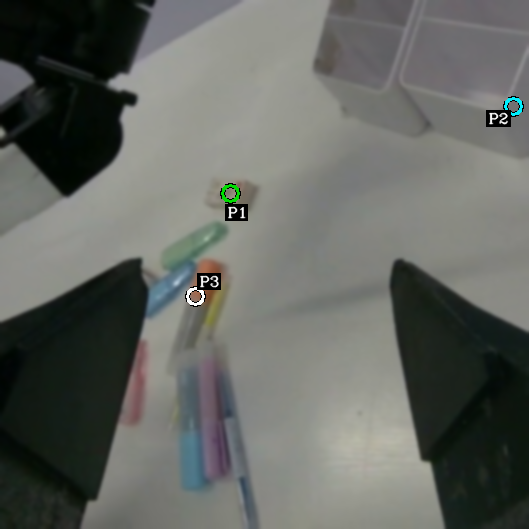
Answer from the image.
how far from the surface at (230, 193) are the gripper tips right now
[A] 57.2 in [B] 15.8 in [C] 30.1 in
[B] 15.8 in
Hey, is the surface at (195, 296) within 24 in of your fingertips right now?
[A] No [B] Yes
[B] Yes
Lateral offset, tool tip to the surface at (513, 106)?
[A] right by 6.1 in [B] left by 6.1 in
[A] right by 6.1 in
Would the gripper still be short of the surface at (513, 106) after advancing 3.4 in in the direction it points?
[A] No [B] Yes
[B] Yes
